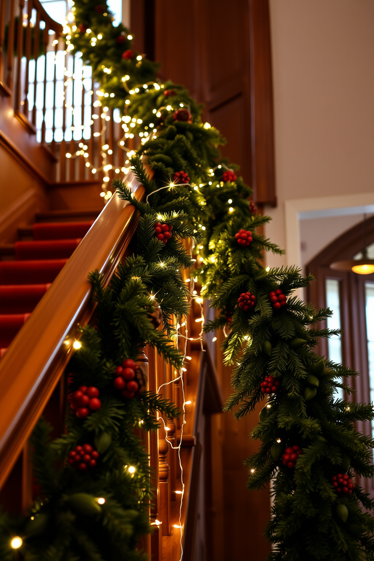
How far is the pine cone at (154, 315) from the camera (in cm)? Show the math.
Edges: (155, 301), (155, 328)
Physical size ≈ 6.1 cm
Size in the image = 328 - 301 = 27 px
Focal length ≈ 490 px
Depth = focal length · physical size / size in the image = 490 · 6.1 / 27 = 110.7 cm
